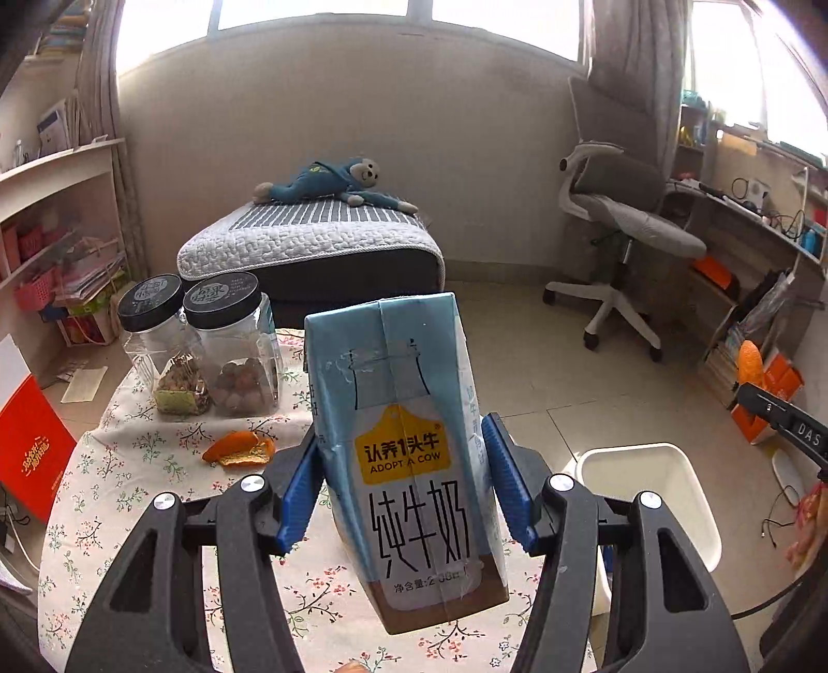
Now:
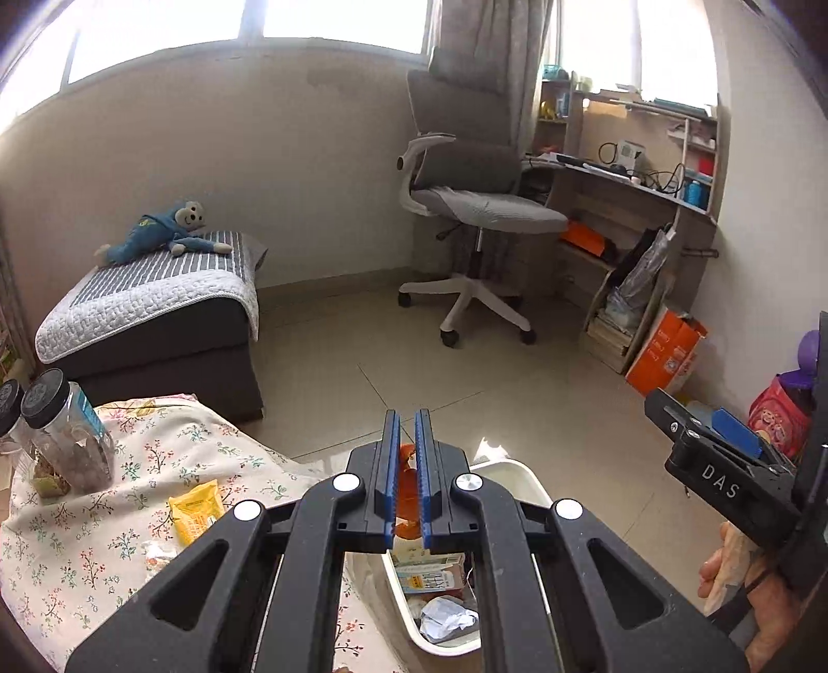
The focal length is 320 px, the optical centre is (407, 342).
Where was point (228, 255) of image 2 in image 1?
[412, 215]
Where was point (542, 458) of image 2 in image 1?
hidden
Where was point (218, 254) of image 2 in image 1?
[403, 212]
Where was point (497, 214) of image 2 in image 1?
[655, 230]
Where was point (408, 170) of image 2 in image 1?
[570, 173]
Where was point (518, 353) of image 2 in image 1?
[647, 368]
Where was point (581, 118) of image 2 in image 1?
[715, 149]
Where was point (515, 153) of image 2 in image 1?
[661, 174]
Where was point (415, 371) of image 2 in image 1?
[559, 365]
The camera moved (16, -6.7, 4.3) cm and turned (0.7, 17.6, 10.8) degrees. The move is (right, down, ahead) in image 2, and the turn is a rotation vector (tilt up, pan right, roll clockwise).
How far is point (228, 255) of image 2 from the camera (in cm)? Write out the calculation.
In image 1: (412, 215)
Lens distortion: too large to triangulate
Depth ~ 66.2 cm
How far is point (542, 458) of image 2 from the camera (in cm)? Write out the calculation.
In image 1: hidden, so can't triangulate
Depth ~ 71.8 cm
